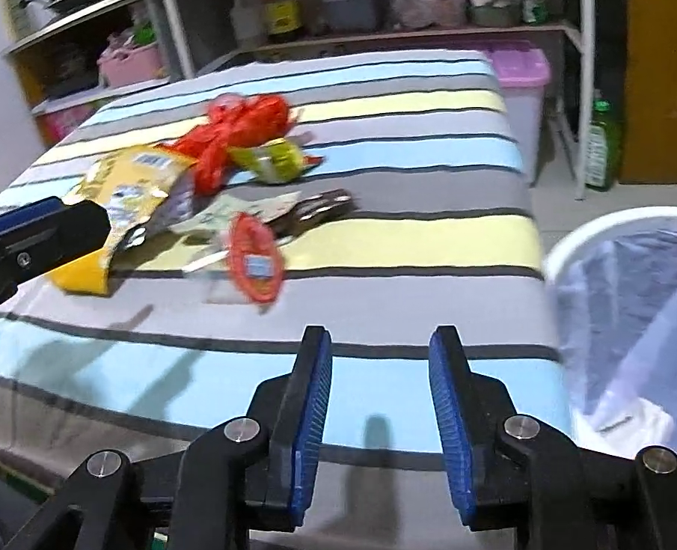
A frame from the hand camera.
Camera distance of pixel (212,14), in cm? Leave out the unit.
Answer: 117.4
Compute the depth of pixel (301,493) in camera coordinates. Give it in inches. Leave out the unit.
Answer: 2.8
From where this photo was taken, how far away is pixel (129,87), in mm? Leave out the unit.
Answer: 1137
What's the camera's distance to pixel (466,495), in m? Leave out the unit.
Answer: 0.069
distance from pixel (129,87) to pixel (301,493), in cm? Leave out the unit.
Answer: 134.1
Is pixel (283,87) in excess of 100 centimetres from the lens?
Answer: Nope.
